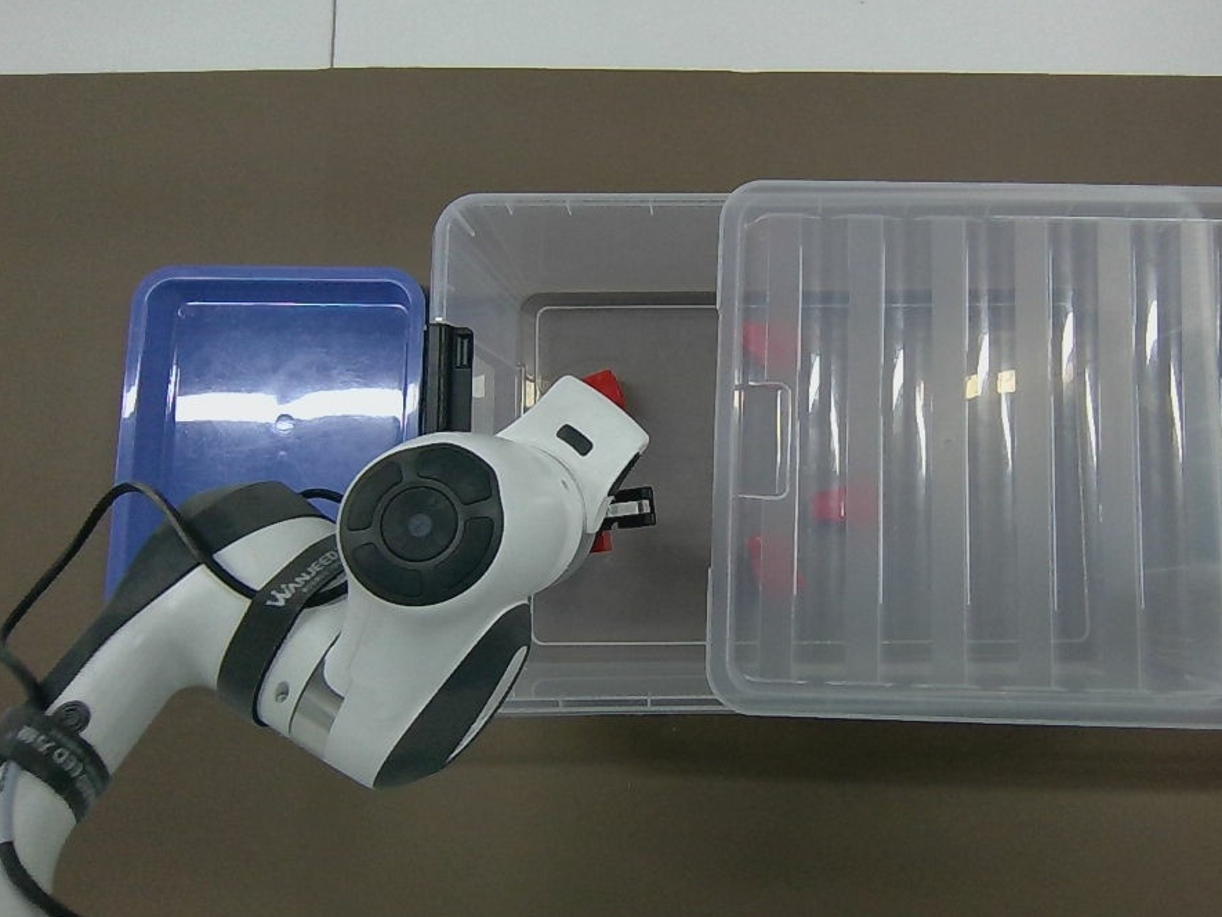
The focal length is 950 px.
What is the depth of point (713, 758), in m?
0.832
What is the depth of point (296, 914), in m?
0.807
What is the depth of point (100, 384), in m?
0.866
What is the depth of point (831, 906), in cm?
81.3
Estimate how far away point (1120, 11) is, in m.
0.909
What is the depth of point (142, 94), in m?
0.906
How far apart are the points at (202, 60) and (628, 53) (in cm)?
41.1
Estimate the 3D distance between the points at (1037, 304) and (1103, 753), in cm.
40.8
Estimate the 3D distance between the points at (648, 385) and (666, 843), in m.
0.403
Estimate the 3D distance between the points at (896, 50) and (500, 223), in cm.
41.1
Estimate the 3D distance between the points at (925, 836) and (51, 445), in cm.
85.5
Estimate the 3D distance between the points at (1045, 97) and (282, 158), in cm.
72.1
